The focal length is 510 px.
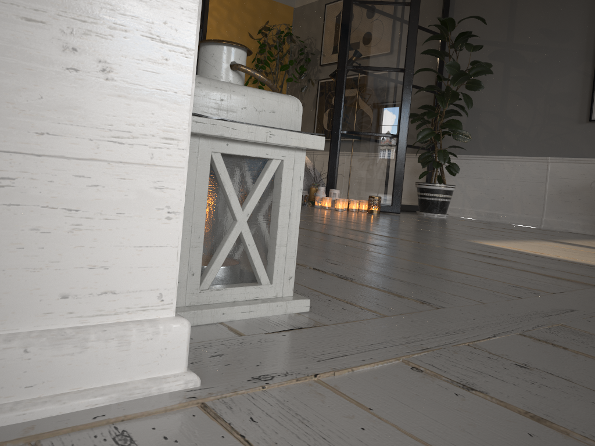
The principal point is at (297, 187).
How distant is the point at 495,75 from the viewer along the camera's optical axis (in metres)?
4.75

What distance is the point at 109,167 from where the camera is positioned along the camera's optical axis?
0.52 metres

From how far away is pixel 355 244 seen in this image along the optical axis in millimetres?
2016

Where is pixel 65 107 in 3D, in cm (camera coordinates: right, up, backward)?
(-22, 8, -49)

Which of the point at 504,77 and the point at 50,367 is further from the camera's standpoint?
the point at 504,77

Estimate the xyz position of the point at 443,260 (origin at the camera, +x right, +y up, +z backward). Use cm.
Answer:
(51, -25, -180)

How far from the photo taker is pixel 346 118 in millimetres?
4382

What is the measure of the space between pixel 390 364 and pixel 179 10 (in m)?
0.53

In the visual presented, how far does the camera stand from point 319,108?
264 inches

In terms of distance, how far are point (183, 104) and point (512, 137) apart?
14.8 ft

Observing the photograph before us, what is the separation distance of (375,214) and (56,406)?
371 cm

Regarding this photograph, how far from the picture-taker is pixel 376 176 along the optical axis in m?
4.35

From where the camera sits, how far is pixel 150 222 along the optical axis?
55 centimetres

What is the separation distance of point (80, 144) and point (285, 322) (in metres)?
0.48

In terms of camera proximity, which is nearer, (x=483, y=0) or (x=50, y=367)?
(x=50, y=367)

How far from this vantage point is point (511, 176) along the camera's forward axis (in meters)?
4.57

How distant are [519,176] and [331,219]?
2.22m

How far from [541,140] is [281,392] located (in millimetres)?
4374

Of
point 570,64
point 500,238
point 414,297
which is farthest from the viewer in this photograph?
point 570,64

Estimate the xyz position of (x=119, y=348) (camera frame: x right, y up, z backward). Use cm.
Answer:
(-18, -16, -52)

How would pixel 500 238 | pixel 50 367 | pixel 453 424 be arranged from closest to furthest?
pixel 50 367 → pixel 453 424 → pixel 500 238

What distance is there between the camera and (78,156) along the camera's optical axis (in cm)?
50

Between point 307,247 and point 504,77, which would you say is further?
point 504,77
